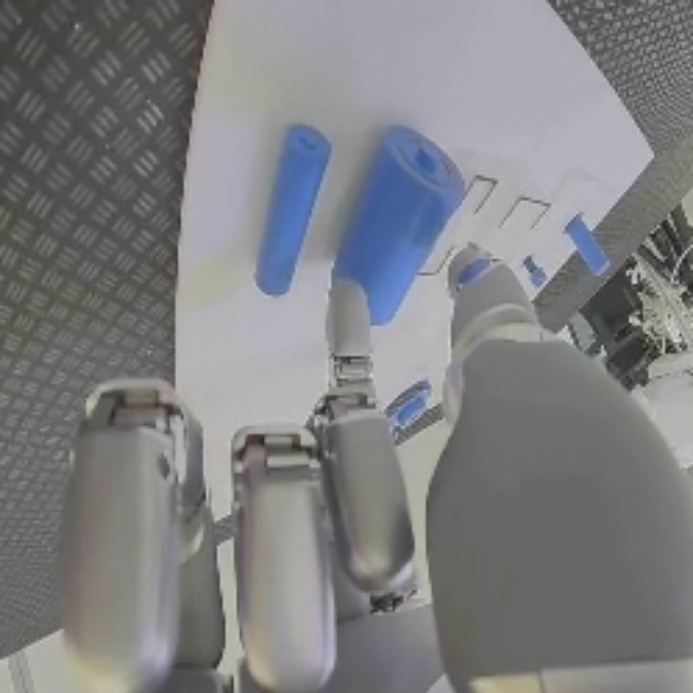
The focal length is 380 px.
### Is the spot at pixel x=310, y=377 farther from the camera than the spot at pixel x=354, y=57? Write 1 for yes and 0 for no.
1

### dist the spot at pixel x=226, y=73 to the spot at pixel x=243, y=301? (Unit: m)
0.083 meters

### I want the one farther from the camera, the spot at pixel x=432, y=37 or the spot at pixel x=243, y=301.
the spot at pixel x=243, y=301

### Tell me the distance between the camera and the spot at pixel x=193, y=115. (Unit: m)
0.099 meters

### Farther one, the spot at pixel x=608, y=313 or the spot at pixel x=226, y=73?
the spot at pixel x=608, y=313

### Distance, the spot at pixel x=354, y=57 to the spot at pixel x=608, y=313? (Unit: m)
1.849 meters

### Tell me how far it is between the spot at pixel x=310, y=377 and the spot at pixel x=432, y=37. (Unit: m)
0.164 meters

